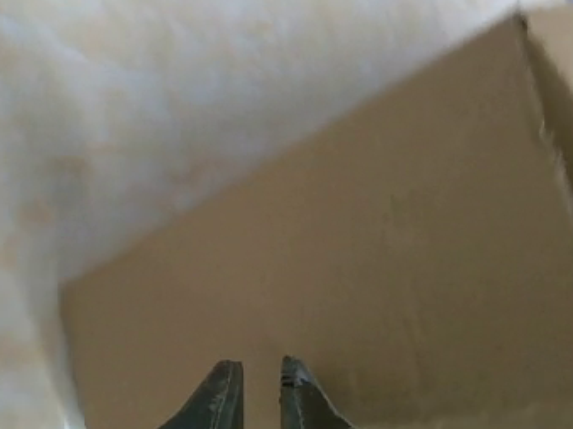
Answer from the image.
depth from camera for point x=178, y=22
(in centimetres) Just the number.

30.1

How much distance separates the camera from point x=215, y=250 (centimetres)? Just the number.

17.3

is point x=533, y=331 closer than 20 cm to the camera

Yes

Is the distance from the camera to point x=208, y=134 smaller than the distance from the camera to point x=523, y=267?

No

